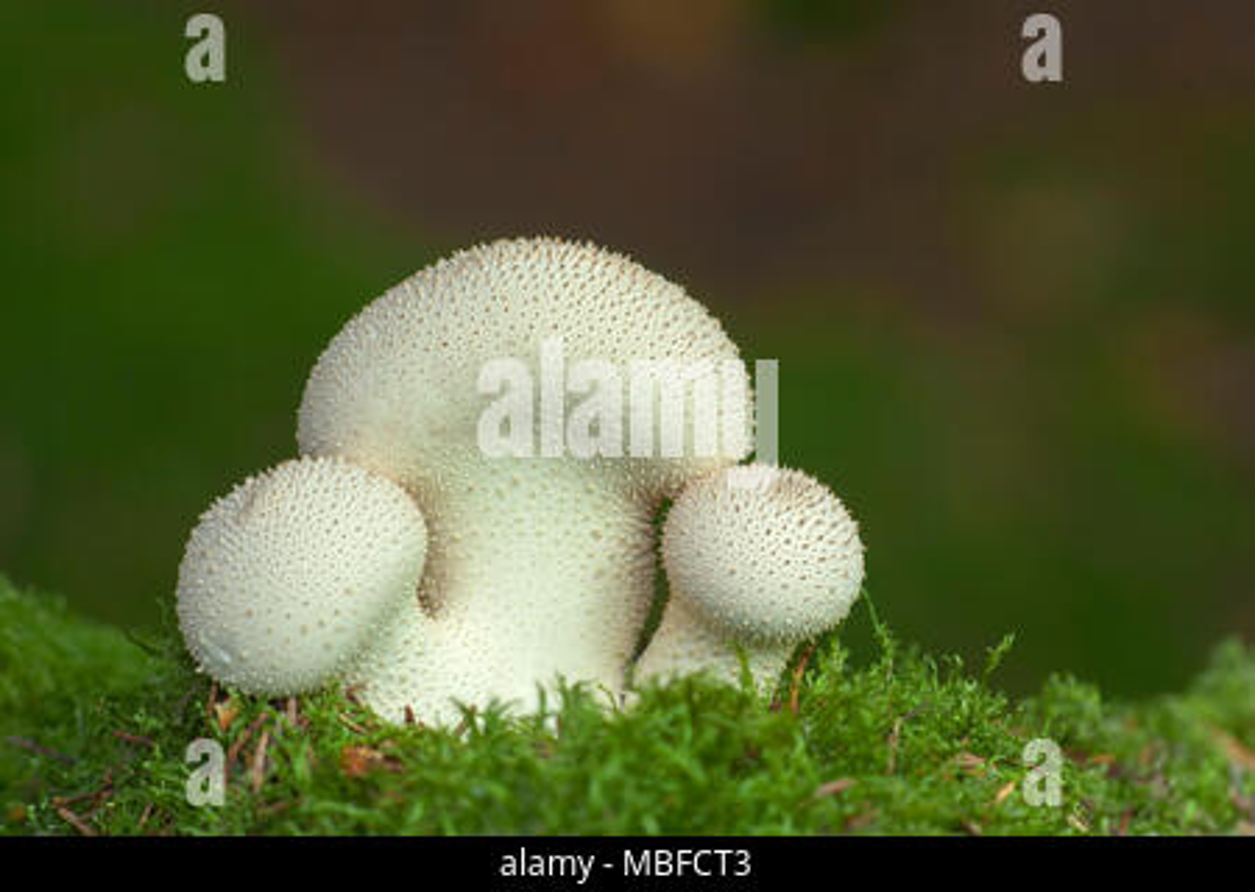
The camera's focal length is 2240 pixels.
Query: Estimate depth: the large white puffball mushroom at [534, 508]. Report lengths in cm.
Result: 24.7 cm
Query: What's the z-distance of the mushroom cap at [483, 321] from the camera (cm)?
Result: 24.0 cm
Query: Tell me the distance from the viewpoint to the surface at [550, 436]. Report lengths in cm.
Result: 24.4 cm
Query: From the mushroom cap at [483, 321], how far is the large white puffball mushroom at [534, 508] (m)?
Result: 0.022 m
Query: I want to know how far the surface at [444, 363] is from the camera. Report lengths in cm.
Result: 24.1 cm
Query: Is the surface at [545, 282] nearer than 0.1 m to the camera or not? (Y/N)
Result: N
